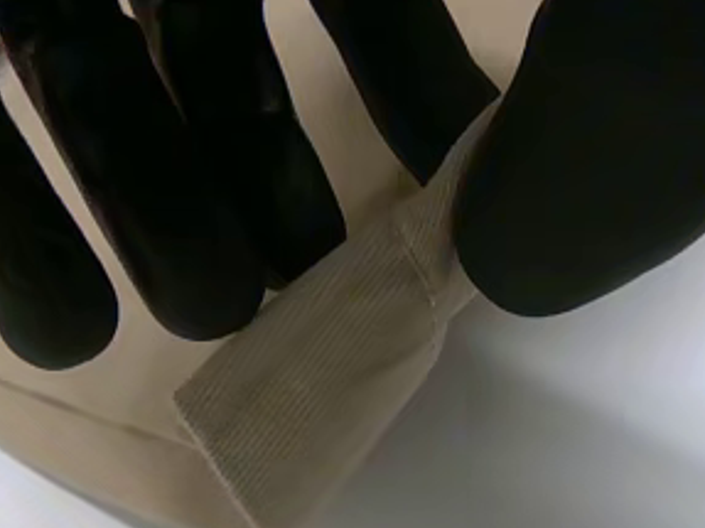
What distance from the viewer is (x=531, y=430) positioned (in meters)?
0.28

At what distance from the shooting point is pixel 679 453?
0.890 feet

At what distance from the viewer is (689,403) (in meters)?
0.28

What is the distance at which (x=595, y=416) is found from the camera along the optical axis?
0.926ft

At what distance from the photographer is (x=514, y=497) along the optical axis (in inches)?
10.78

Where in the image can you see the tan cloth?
[313, 379]

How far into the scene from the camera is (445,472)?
0.924 feet

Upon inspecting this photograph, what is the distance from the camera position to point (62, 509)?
0.30 m
